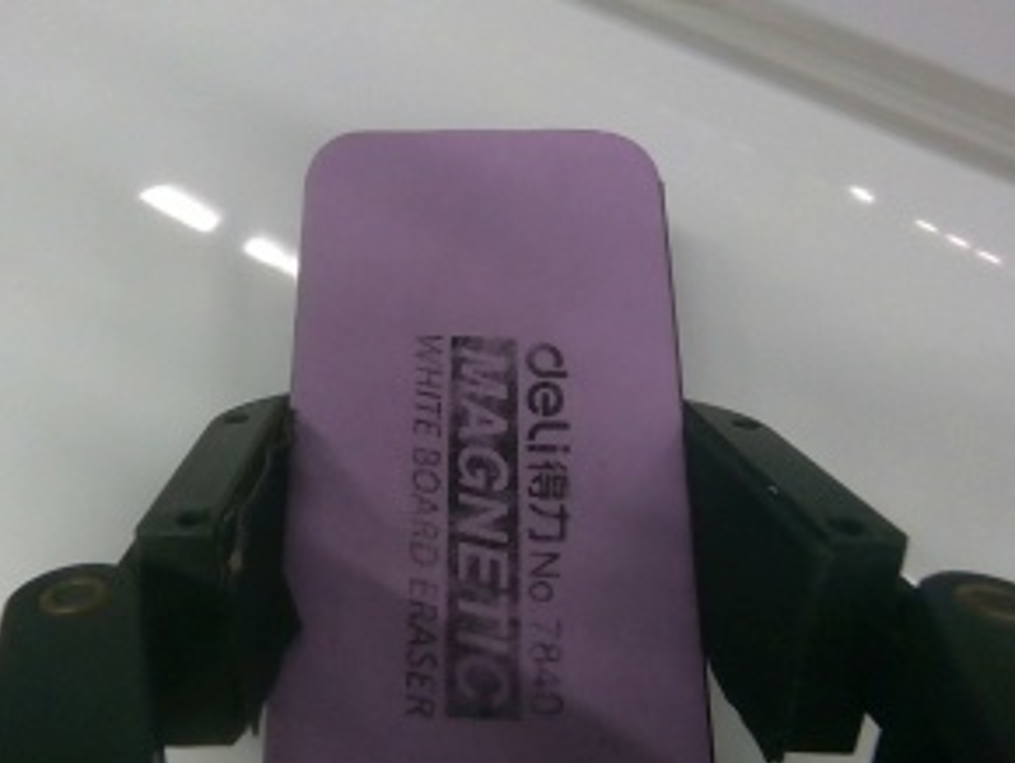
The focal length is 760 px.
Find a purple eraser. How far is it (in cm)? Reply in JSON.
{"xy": [491, 712], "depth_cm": 7.8}
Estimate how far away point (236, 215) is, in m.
0.14
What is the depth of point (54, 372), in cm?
12.9
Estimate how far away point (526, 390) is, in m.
0.09
